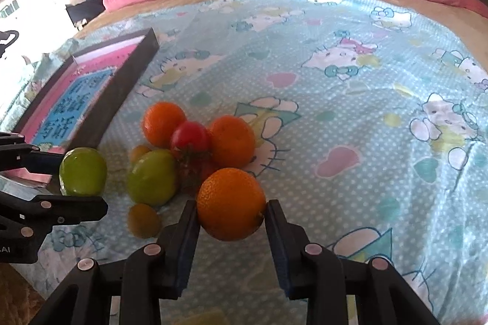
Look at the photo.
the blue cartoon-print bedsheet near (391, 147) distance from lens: 15.4 centimeters
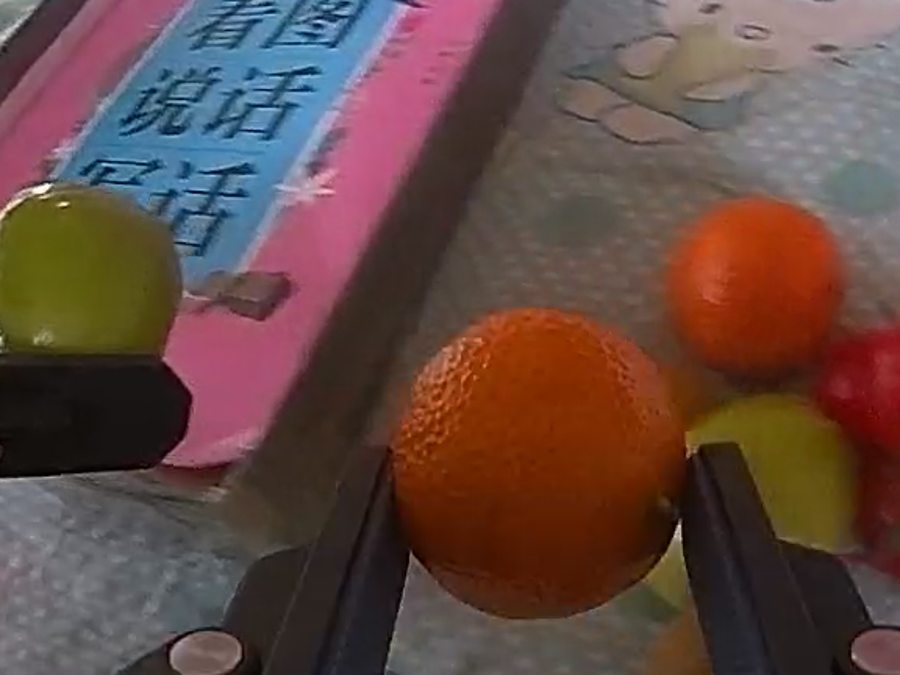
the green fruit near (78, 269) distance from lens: 14.6 centimeters
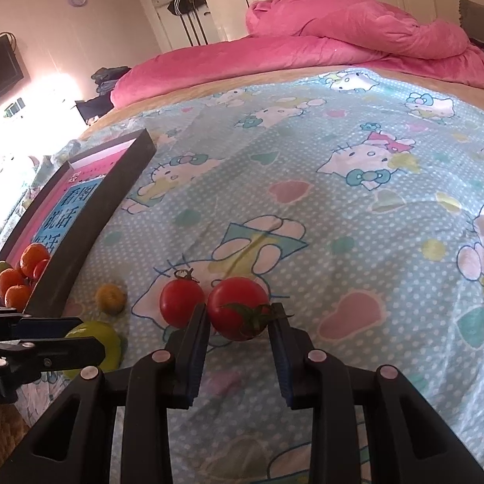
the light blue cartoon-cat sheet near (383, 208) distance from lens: 15.5 centimeters
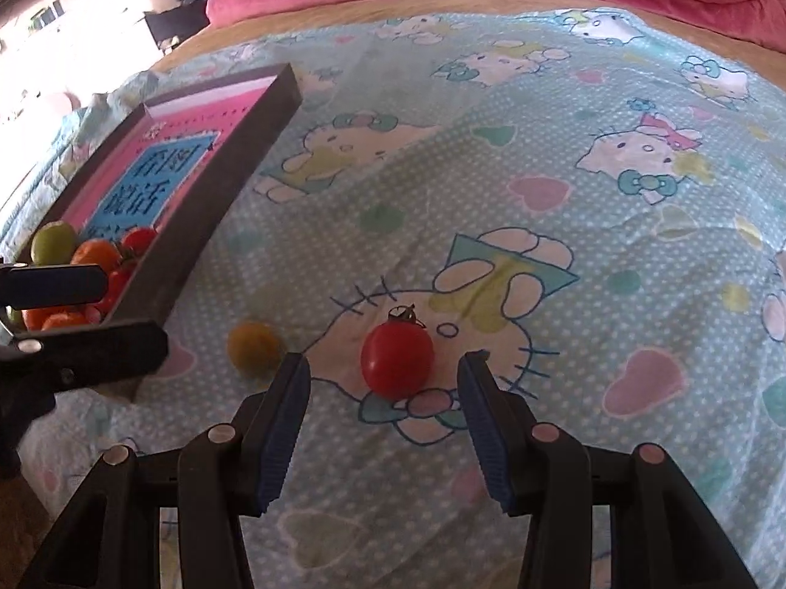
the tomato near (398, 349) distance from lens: 13.8 centimeters
